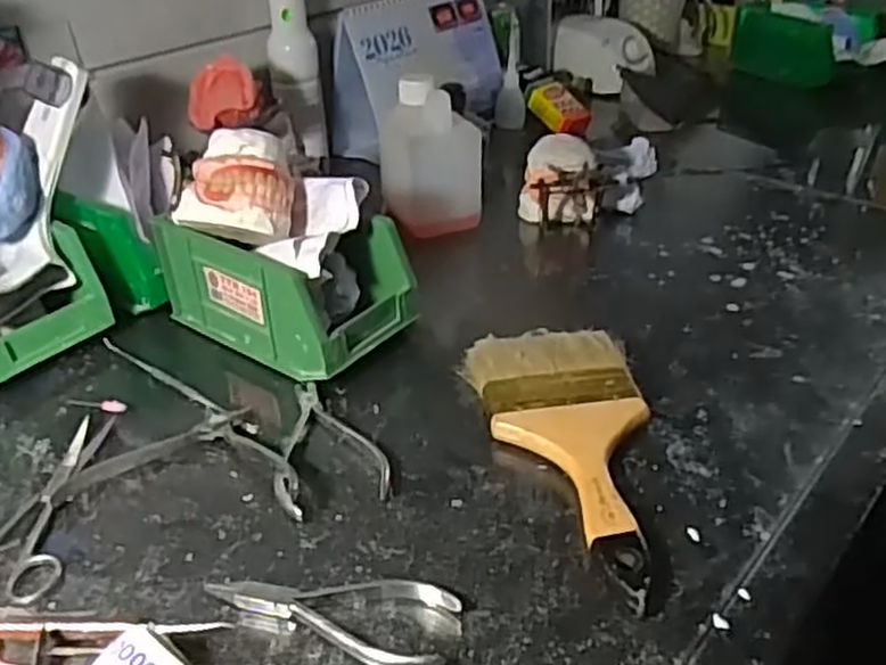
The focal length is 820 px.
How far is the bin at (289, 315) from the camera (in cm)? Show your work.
Edges: (168, 300), (416, 295)
True span ≈ 18.1 cm
Span in the image = √((416 − 168)² + (300 − 295)²) = 248 px
Distance from the camera = focal length × true span / span in the image = 820 × 18.1 / 248 = 59.8 cm
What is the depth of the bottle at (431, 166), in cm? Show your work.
Edges: (428, 74), (428, 238)
True span ≈ 14.8 cm
Span in the image = 238 − 74 = 164 px
Distance from the camera = focal length × true span / span in the image = 820 × 14.8 / 164 = 74.0 cm
